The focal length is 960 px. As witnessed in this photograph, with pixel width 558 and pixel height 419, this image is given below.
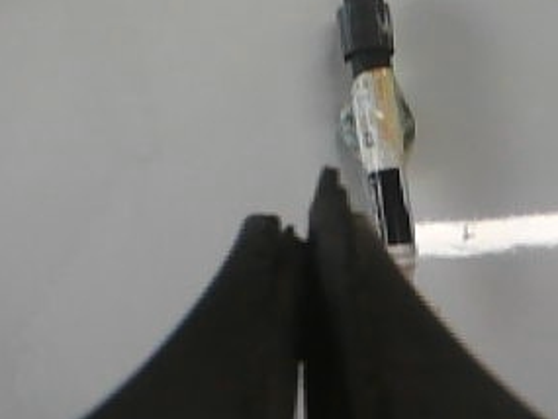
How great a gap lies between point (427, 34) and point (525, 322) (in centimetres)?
12.1

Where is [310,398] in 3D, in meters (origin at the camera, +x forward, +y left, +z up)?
(0.114, -0.004, -0.021)

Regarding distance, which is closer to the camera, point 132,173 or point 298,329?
point 298,329

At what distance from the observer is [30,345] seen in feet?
1.281

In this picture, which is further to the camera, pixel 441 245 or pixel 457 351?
pixel 441 245

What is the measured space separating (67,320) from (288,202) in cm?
9.7

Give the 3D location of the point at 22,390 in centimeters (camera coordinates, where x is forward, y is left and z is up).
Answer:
(38.8, 9.8, -6.8)

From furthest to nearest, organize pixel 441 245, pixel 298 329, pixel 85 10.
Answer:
pixel 85 10 → pixel 441 245 → pixel 298 329

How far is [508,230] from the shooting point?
14.98 inches

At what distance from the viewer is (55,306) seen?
0.392 meters

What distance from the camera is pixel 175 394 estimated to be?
78 millimetres

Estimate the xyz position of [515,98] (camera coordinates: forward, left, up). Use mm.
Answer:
(387, -97, 45)

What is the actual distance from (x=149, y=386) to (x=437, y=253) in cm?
31.1

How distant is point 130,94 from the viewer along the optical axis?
0.402 m

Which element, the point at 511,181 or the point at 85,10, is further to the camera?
the point at 85,10

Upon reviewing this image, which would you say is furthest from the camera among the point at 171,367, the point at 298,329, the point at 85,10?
the point at 85,10

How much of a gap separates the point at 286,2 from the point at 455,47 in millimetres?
74

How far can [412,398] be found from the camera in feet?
0.255

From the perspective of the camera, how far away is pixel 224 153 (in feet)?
1.295

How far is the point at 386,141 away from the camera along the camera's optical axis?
1.193 feet

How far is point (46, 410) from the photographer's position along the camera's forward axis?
387 mm

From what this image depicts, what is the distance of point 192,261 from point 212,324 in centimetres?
29.9

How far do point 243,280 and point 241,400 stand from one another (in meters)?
0.026
